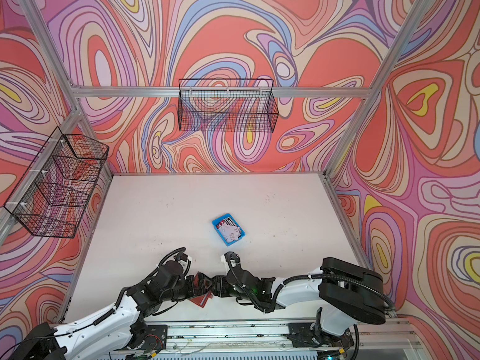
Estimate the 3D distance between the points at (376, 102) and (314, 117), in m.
0.23
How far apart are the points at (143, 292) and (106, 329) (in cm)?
12.5
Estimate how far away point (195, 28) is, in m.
0.79
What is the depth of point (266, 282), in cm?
68.0
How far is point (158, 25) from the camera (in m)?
0.78
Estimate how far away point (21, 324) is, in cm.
66.9
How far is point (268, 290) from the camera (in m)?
0.64
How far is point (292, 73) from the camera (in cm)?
91.2
